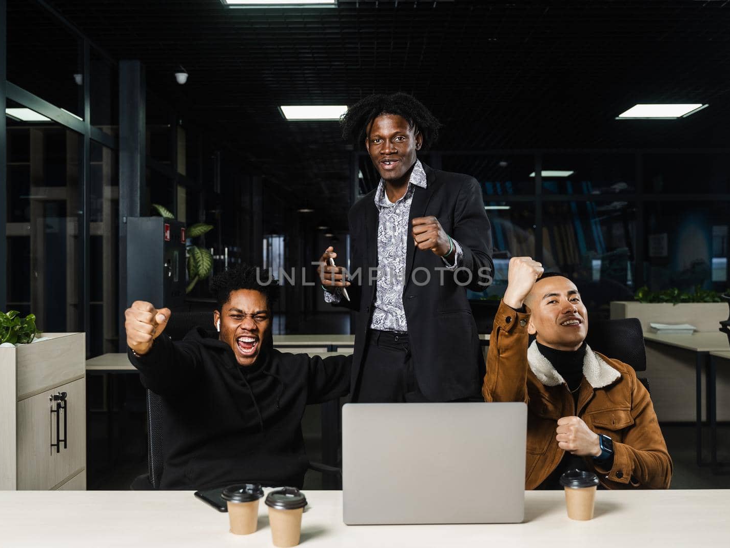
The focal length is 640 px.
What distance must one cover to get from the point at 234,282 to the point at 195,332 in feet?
0.66

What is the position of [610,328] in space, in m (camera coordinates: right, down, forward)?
(0.88, 0.20, 2.27)

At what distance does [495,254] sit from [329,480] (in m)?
5.93

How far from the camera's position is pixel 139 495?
4.44 ft

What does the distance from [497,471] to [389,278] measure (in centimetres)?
99

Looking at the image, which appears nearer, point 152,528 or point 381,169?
point 152,528

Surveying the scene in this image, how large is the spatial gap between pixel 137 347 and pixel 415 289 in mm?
822

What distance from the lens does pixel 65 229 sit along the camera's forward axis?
4832mm

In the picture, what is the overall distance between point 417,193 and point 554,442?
872 millimetres

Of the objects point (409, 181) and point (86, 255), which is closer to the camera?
point (409, 181)

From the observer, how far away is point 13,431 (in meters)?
2.52

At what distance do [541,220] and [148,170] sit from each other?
5.33 meters

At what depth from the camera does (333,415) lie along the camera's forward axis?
11.9 feet

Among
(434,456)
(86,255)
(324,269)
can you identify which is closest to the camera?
(434,456)

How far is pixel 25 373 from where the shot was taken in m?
2.67

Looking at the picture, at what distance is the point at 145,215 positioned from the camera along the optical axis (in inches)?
220

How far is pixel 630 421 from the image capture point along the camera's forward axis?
5.95 ft

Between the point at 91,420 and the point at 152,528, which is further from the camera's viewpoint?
the point at 91,420

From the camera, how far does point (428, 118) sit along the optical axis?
208 cm

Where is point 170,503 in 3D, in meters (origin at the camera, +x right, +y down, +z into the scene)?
(-0.40, 0.47, 1.30)

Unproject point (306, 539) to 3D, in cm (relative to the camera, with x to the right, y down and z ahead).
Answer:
(-10, 47, 113)

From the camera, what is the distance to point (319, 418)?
19.4 ft

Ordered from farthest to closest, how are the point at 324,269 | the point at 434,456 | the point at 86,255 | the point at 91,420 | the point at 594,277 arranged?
1. the point at 594,277
2. the point at 86,255
3. the point at 91,420
4. the point at 324,269
5. the point at 434,456
